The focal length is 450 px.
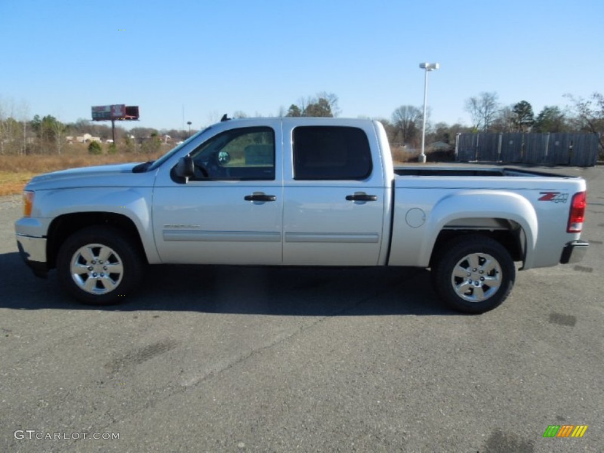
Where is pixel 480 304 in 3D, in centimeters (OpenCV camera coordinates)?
(182, 80, 464)

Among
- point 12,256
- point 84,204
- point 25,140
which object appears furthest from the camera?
point 25,140

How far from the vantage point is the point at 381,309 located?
188 inches

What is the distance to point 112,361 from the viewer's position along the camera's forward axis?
3.55m

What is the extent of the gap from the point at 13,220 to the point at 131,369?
8314 millimetres

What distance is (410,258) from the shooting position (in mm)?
4629

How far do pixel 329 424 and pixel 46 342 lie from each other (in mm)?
2602

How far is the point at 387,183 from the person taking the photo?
4.48 m

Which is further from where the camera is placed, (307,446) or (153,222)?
(153,222)

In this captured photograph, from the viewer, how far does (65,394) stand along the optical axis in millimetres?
3094

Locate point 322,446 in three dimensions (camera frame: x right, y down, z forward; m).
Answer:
(0.12, 1.26, 2.59)

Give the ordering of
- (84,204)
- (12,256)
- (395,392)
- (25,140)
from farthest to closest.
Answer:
(25,140)
(12,256)
(84,204)
(395,392)

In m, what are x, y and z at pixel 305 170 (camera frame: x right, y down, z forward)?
(0.04, -0.56, 4.56)

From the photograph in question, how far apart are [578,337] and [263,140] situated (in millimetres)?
3531

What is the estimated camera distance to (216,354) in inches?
145

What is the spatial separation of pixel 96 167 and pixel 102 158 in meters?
28.6

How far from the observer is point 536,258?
460cm

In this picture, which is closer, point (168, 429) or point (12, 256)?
point (168, 429)

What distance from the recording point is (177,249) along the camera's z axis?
4645 millimetres

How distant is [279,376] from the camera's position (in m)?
3.36

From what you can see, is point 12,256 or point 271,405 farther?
point 12,256

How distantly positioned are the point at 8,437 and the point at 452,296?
3.83 metres

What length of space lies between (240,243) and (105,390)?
73.8 inches
